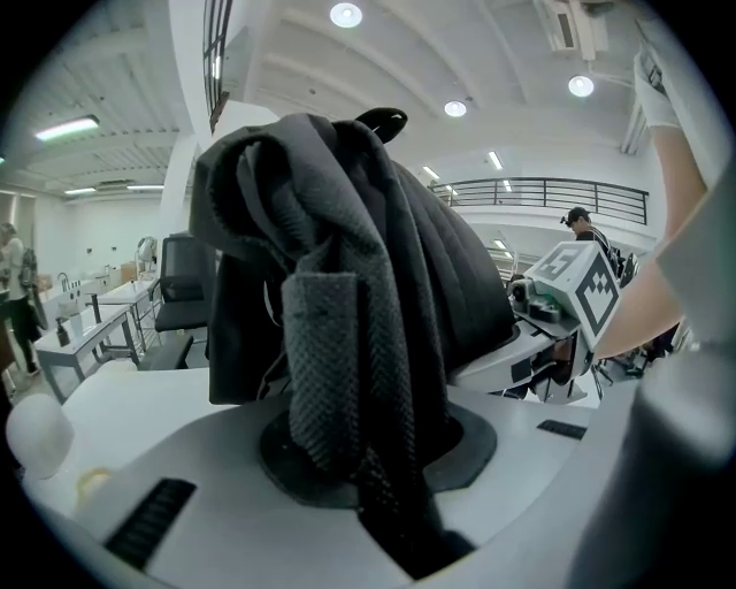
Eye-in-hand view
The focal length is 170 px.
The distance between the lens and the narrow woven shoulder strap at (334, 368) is 2.3 in.
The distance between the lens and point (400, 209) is 3.9 in.
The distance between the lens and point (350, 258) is 2.8 in.
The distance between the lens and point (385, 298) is 2.6 in.
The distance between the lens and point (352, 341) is 2.4 in.
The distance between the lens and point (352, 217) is 2.7 in.
